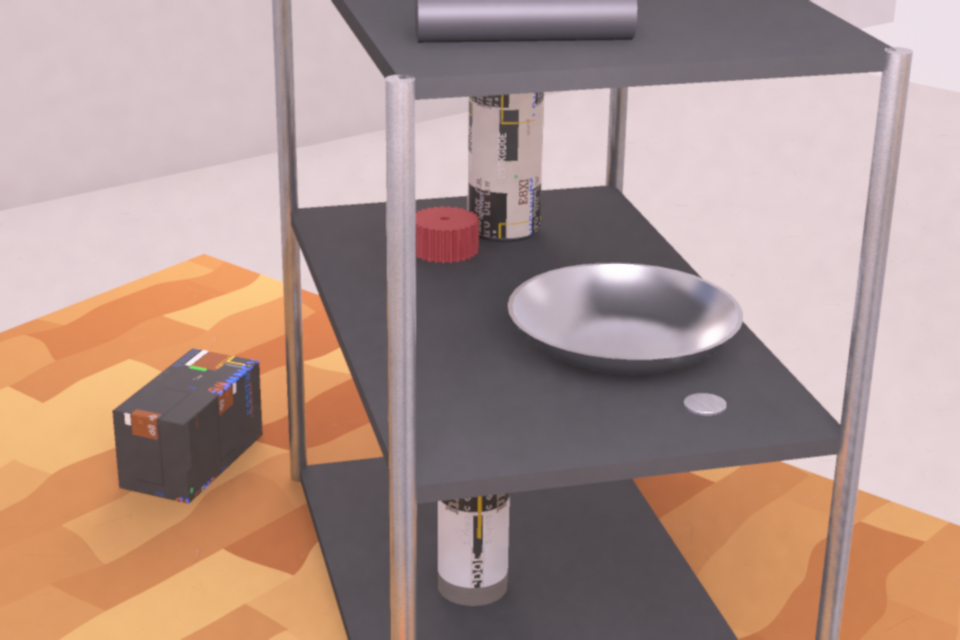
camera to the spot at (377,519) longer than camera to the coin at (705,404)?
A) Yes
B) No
A
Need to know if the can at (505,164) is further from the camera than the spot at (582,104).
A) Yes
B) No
B
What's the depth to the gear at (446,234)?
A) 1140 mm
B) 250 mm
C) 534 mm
A
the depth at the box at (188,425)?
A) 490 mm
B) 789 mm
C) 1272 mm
C
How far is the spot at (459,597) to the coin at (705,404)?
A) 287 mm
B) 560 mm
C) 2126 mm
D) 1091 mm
A
